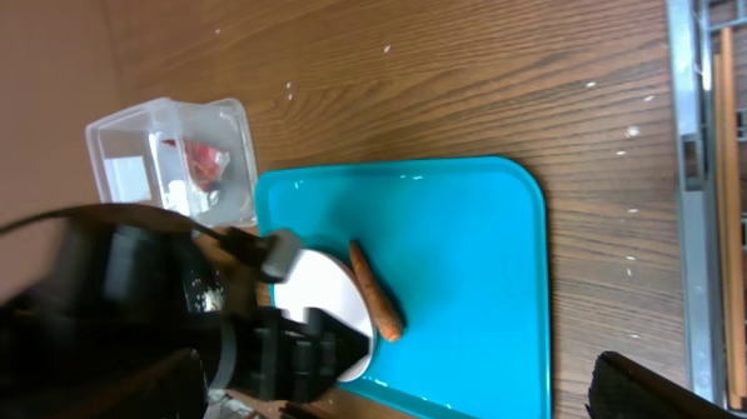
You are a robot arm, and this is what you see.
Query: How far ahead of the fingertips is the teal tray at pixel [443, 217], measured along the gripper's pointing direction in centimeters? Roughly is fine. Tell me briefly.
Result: About 31 cm along the axis.
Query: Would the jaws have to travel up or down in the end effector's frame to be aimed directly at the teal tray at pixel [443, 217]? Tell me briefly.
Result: Go down.
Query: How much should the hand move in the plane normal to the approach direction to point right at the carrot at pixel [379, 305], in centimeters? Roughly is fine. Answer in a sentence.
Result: The gripper should go 2 cm to the left and 21 cm down.
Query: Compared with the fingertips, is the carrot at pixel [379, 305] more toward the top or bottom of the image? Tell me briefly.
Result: The carrot at pixel [379, 305] is nearer the top of the image than the fingertips.
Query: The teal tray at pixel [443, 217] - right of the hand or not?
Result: yes
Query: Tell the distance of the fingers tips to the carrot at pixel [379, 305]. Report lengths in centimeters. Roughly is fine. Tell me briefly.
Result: Looks like 38 cm.
